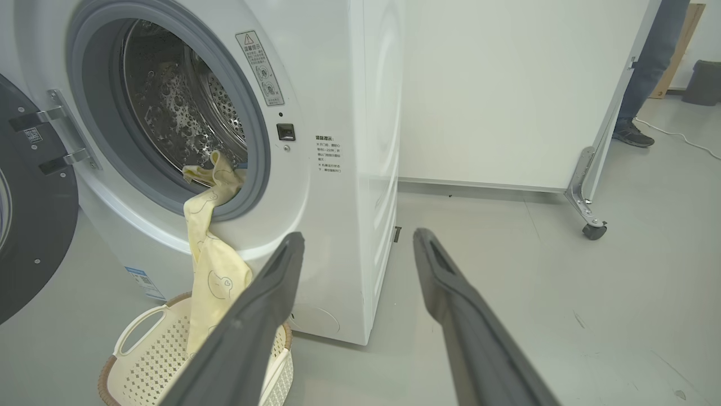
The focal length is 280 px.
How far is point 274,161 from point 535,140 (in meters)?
0.858

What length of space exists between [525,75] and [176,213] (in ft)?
3.086

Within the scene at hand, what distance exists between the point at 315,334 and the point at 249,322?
591mm

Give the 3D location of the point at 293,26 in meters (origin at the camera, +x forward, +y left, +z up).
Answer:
(0.277, 0.068, 0.178)

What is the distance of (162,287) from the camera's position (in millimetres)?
658

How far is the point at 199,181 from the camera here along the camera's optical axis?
1.790ft

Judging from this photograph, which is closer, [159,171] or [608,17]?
[159,171]

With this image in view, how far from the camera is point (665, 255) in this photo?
2.575ft

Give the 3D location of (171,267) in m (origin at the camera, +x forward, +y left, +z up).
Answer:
(0.588, 0.405, -0.137)

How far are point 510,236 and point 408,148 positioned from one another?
1.432 ft

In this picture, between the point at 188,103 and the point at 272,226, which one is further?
the point at 188,103

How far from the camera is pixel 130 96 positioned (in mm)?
493

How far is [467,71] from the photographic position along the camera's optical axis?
31.68 inches

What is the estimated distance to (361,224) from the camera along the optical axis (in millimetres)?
399

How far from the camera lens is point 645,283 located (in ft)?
2.331

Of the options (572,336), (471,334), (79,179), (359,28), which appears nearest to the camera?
(471,334)

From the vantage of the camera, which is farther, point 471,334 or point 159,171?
point 159,171

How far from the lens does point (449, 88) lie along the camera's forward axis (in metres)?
0.840

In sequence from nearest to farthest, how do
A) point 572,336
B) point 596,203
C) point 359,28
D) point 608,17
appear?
point 359,28 < point 572,336 < point 608,17 < point 596,203

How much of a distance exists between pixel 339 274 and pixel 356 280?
29mm

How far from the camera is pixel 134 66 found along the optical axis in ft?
1.587

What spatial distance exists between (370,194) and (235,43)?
26.5 cm

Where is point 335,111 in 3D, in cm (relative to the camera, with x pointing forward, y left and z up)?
(31.1, 2.7, 10.1)
